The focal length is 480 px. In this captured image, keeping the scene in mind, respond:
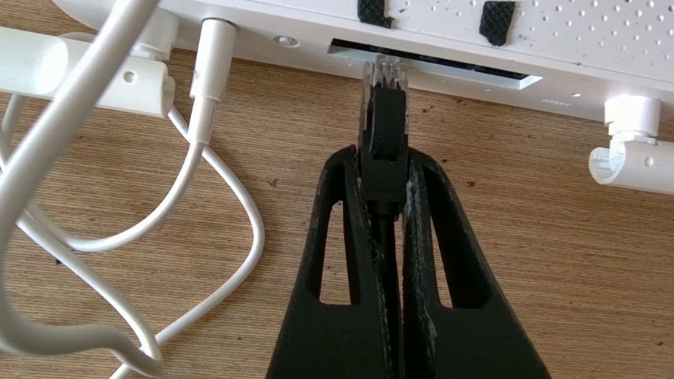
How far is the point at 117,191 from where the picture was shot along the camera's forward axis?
0.13 meters

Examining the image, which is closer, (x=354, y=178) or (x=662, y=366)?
(x=354, y=178)

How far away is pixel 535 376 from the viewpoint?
7.1 cm

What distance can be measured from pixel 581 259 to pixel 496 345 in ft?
0.29

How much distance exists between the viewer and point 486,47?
0.11 m

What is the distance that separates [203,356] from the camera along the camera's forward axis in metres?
0.13

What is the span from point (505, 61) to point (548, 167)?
0.159ft

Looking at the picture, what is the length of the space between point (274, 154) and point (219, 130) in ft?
0.06

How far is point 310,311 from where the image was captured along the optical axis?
80 millimetres

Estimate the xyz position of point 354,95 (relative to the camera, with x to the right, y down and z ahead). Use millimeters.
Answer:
(5, -29, 145)

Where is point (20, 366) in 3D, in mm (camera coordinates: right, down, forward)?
(-85, 48, 127)

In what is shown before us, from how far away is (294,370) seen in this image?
69mm

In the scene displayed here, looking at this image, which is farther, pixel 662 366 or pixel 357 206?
pixel 662 366

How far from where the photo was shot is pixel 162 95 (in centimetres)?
11.3

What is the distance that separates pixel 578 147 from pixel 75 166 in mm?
152

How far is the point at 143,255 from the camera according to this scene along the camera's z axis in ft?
0.43

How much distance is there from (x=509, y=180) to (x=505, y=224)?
0.045ft

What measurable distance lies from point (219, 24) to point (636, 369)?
0.16 m

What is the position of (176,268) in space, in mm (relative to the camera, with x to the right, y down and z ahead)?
(-45, 22, 134)

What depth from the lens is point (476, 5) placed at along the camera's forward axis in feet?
0.37
